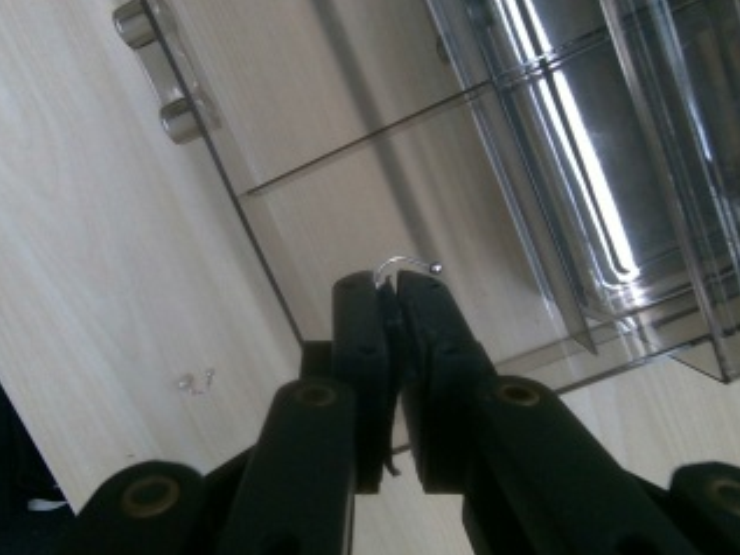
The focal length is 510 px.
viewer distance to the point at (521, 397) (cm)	7
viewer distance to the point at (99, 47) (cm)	19
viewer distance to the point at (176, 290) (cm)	21
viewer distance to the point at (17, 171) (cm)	20
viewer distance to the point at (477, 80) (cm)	20
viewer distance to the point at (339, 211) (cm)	21
